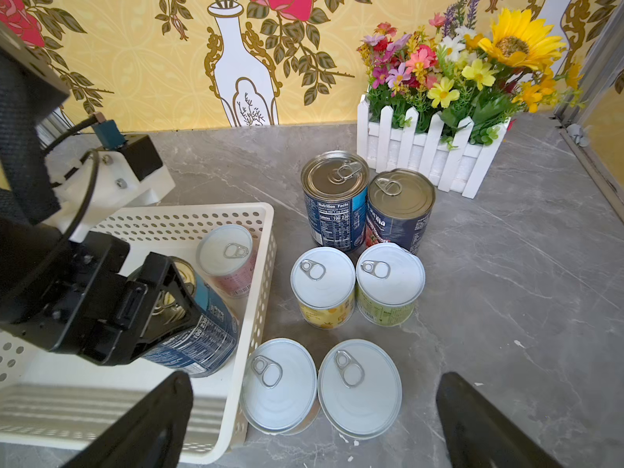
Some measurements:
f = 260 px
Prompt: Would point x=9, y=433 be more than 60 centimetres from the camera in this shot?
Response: Nope.

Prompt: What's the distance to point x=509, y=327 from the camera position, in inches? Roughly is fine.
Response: Roughly 12 inches.

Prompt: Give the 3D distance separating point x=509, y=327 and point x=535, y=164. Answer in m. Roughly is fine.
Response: Roughly 0.30 metres.

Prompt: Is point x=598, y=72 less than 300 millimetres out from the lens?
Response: Nope.

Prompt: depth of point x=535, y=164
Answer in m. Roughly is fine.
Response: Roughly 0.46 metres.

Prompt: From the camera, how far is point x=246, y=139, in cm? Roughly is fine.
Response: Roughly 59 centimetres.

